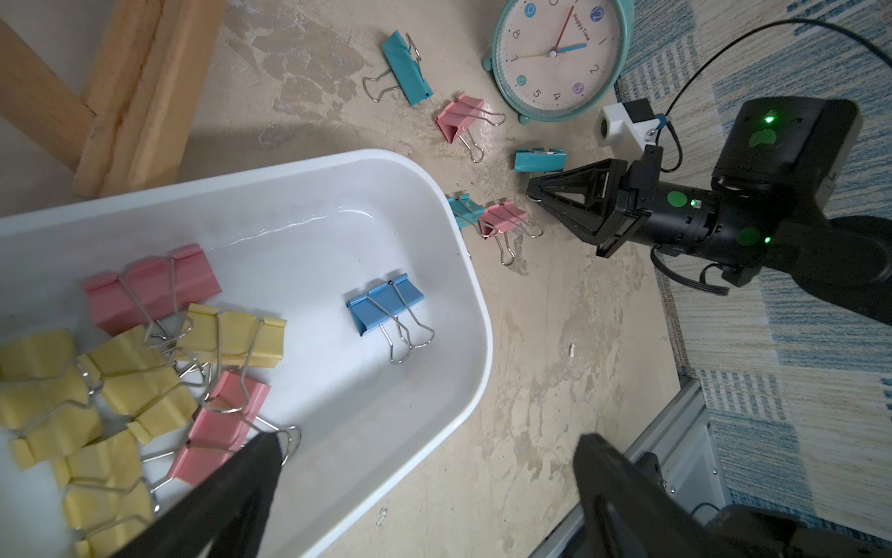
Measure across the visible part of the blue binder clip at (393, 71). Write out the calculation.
Actual size ≈ 5.1 cm
Opposite edges: (362, 82), (419, 63)
Size in pixels = sqrt((419 - 362)^2 + (82 - 63)^2) = 60 px
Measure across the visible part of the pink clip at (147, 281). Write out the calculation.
Actual size ≈ 3.0 cm
Opposite edges: (140, 260), (161, 317)
Size in pixels = sqrt((161 - 140)^2 + (317 - 260)^2) = 61 px
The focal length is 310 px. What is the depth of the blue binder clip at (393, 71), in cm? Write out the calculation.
Distance = focal length * actual size / size in pixels = 310 * 5.1 / 60 = 26.4 cm
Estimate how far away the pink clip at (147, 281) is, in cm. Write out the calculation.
Distance = focal length * actual size / size in pixels = 310 * 3.0 / 61 = 15.2 cm
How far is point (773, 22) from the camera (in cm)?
39.3
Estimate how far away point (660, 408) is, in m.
0.46
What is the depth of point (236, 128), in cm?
19.9
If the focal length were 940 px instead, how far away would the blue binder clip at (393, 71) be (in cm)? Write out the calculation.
Distance = focal length * actual size / size in pixels = 940 * 5.1 / 60 = 79.9 cm
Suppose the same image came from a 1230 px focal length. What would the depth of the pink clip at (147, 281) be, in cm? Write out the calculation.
Distance = focal length * actual size / size in pixels = 1230 * 3.0 / 61 = 60.5 cm
